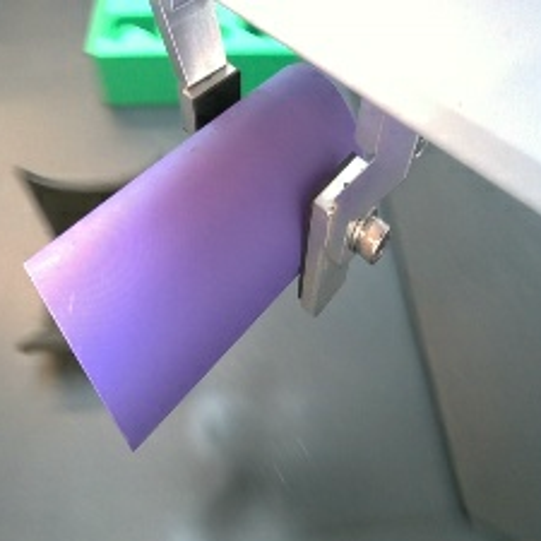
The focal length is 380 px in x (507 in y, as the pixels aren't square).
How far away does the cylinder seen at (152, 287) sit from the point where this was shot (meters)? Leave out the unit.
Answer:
0.097
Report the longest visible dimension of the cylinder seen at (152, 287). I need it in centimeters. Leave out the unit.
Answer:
9.7
